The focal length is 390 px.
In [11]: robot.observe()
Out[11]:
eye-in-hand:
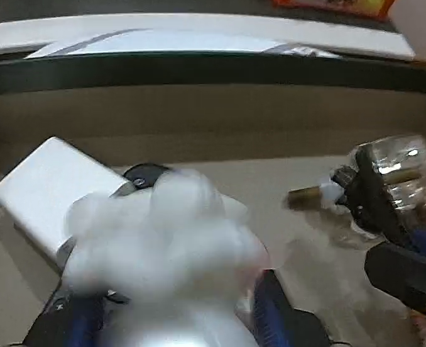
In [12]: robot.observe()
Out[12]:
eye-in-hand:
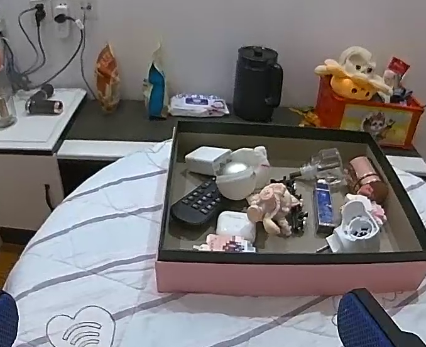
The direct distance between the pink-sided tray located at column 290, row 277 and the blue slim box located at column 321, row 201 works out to 5.4 inches.
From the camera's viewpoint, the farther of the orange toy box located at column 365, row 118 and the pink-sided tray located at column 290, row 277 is the orange toy box.
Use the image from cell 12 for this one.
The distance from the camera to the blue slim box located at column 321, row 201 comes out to 17.9 inches.
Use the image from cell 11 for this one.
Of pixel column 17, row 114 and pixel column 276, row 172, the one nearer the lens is pixel column 17, row 114.
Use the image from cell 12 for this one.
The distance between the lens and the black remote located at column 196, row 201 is 17.1 inches.
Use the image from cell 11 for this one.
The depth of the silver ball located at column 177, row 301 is 3.5 inches.
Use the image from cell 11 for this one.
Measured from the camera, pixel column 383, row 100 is 7.8 inches away.
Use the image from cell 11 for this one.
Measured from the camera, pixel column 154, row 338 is 3.0 inches away.
